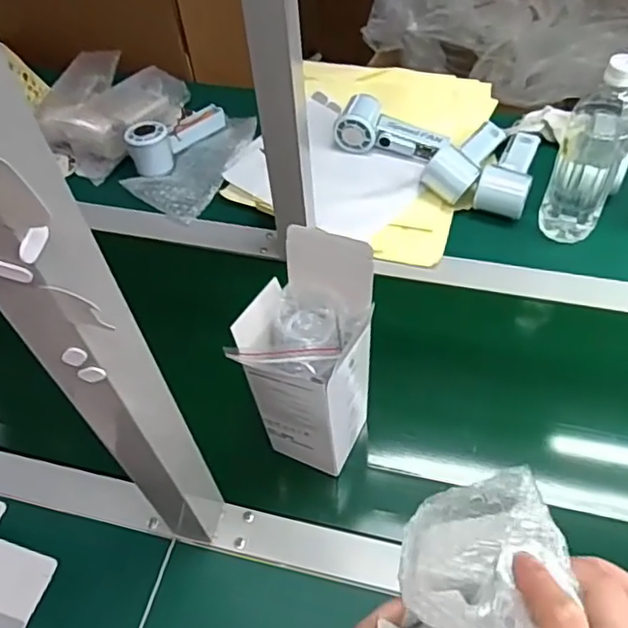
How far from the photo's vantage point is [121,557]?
60.5cm

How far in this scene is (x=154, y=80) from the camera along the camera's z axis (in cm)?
94.2

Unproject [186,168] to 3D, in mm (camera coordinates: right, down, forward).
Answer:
(-174, -199, 839)

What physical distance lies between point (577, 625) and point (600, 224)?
0.62 meters

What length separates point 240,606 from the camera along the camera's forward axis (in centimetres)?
58.1

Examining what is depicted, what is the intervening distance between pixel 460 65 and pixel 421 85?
0.94m

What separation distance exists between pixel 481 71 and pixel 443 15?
20.7 centimetres

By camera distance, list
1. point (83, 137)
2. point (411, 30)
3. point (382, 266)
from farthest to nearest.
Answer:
point (411, 30) → point (83, 137) → point (382, 266)

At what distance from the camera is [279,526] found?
58.1cm

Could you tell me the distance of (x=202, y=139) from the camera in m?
0.86

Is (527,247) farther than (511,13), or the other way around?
(511,13)

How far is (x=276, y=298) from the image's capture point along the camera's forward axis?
1.610 ft

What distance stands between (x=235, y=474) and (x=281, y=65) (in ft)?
1.50

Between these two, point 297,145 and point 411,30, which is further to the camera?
point 411,30

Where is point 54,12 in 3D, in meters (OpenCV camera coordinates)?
(-0.427, -0.496, 1.010)

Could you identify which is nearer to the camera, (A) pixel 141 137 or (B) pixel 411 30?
(A) pixel 141 137

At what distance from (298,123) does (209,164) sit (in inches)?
11.25

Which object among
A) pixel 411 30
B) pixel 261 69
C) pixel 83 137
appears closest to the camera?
pixel 261 69

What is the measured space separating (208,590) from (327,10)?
1.97 meters

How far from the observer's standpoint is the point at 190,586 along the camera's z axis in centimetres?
55.3

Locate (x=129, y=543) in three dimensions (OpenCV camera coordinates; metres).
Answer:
(-0.183, 0.228, 0.609)

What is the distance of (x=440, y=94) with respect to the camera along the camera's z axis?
2.855 feet

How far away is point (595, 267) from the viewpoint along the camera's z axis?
2.526 feet
